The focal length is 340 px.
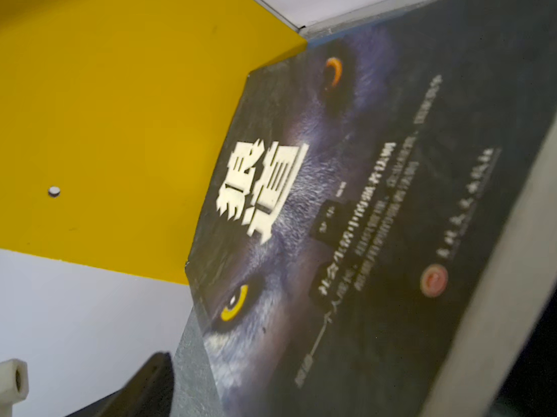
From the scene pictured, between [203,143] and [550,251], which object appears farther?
[203,143]

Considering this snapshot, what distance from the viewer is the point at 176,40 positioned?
8.49 inches

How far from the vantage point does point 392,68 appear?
0.103 metres

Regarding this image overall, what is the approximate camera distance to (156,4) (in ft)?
0.675

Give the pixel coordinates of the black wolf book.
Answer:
(366, 200)

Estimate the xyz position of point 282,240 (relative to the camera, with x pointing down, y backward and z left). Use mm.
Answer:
(10, -124, -1)

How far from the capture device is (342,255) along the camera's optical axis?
9.3 centimetres

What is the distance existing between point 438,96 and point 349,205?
3.5 cm

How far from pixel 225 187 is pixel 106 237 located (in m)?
0.082

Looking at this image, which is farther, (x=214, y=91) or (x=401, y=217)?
(x=214, y=91)

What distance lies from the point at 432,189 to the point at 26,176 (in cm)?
20.9

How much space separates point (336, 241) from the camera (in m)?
0.098

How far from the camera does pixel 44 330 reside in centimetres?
55.7

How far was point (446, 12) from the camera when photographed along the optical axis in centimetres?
9.0

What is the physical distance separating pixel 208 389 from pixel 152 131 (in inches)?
16.51

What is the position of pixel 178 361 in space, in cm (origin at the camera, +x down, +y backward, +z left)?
(24.6, -61.4, 17.3)

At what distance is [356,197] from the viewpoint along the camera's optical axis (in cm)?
9.6

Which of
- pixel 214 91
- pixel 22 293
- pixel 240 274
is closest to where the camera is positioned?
pixel 240 274
